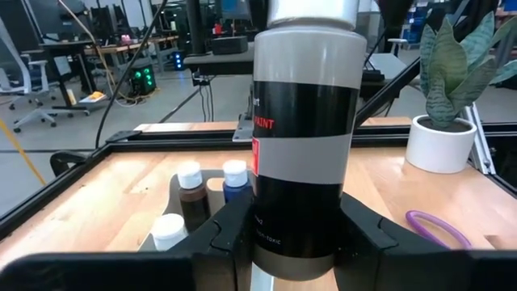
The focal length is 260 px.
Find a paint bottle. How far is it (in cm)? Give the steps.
Location: (196, 214)
Edges: (179, 199), (207, 193)
Size in pixels = √((207 - 179)² + (199 - 193)²) = 29 px
Actual size ≈ 3.2 cm
Distance from the camera = focal length × actual size / size in pixels = 260 × 3.2 / 29 = 28.7 cm
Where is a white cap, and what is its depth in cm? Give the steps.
Location: (234, 166)
Edges: (235, 160), (235, 187)
Size in pixels = 187 - 160 = 27 px
Actual size ≈ 3.1 cm
Distance from the camera = focal length × actual size / size in pixels = 260 × 3.1 / 27 = 29.9 cm
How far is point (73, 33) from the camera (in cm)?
353.2
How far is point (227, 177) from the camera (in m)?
0.298
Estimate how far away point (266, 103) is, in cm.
7.5
